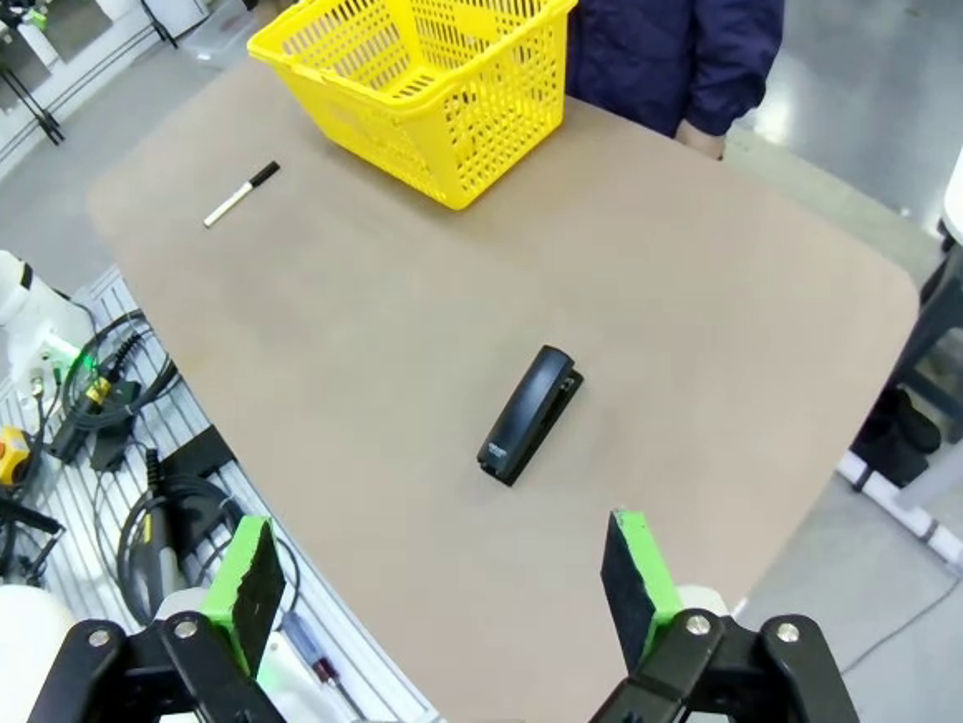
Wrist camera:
Could you tell me how long the black stapler is in the real world? A rough figure will do. 12 centimetres
Measure the straight-line distance from the black stapler near (552, 382) to the yellow basket near (423, 60). A rough figure will do. 58 centimetres
From this vantage point, how far off is the black stapler? A rough figure will do. 48 centimetres
